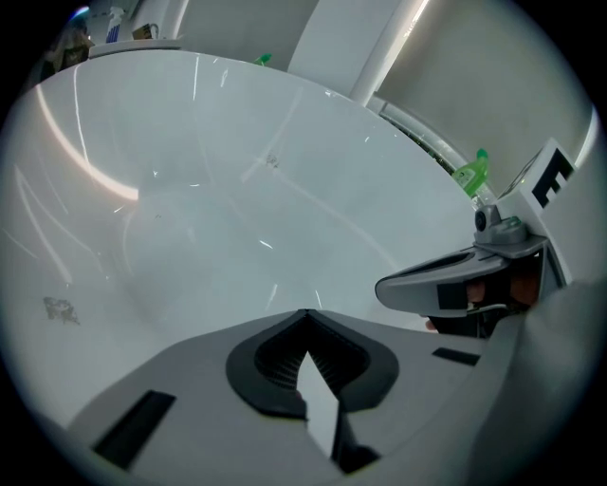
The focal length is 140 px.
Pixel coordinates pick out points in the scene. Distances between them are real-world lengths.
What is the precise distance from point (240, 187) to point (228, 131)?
18.0 cm

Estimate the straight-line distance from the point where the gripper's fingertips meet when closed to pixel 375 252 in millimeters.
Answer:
243

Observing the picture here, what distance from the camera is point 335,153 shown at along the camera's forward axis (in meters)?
0.260

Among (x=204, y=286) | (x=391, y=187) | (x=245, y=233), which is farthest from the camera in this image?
(x=245, y=233)

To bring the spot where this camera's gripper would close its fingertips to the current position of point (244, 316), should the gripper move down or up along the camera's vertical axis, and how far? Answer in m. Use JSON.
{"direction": "down", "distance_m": 0.133}

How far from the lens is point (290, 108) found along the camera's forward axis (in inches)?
9.86

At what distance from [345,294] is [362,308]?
0.058 metres

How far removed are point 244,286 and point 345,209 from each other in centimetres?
31.4

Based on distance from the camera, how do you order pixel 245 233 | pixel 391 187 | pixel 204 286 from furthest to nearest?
pixel 245 233 > pixel 204 286 > pixel 391 187

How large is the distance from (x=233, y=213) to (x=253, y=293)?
249 mm

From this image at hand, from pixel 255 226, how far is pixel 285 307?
236 millimetres

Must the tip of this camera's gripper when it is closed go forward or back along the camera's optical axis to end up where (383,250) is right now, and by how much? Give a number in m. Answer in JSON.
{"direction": "forward", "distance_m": 0.180}

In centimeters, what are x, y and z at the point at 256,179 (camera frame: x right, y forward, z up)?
(-13.3, 37.1, 17.0)

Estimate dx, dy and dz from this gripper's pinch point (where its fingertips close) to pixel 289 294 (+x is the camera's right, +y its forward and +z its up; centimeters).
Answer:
(-4.6, 25.2, -8.9)

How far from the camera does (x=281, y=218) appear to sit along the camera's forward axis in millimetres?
368

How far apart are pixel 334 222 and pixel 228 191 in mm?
355

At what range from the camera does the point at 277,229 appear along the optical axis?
1.233 ft

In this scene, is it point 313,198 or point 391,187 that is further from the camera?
point 313,198

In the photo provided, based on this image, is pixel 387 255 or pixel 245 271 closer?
pixel 387 255

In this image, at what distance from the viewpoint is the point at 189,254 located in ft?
1.076

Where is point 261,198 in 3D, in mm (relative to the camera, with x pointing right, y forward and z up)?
(-119, 380, 116)

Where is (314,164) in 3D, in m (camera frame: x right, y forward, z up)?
(0.022, 0.292, 0.167)

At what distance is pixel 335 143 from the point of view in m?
0.250

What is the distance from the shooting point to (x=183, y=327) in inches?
9.17

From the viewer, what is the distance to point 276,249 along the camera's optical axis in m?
0.380

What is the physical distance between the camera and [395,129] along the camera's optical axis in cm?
19.2
